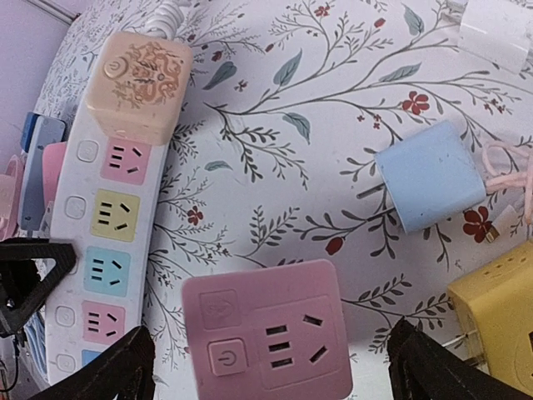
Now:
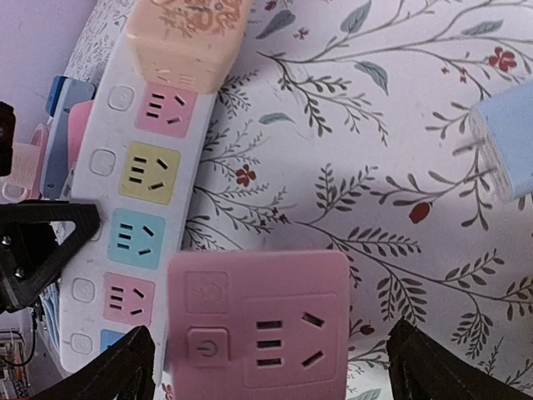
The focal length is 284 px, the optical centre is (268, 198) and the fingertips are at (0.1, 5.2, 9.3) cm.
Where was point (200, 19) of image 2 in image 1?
[145, 90]
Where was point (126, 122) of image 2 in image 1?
[93, 172]
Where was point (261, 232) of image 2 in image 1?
[209, 264]
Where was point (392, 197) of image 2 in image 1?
[311, 233]
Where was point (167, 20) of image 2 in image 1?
[119, 93]
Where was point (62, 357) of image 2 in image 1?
[49, 377]
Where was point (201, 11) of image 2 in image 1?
[146, 82]
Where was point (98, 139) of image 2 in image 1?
[70, 187]
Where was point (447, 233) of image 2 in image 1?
[358, 262]
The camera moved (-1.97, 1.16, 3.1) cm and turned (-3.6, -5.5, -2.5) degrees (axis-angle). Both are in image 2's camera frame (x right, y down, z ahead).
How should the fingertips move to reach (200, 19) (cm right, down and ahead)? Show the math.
Same point in image 1: (145, 90)
Lens distortion: too large to triangulate
Estimated depth ≈ 10.7 cm
Right of the camera ≈ -3.0 cm
Down from the camera ≈ -8.0 cm
Offset = (right, down, depth) − fingertips = (-3.0, -8.0, 10.7) − (0.1, 5.2, 9.3) = (-3.1, -13.2, 1.4) cm
Between the fingers? no
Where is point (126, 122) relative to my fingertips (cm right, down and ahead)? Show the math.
Same point in image 1: (93, 172)
Lens distortion: too large to triangulate
Estimated depth ≈ 15.4 cm
Right of the camera ≈ -8.6 cm
Down from the camera ≈ -4.7 cm
Offset = (right, down, depth) − fingertips = (-8.6, -4.7, 15.4) − (0.1, 5.2, 9.3) = (-8.7, -9.9, 6.1) cm
Between the fingers? no
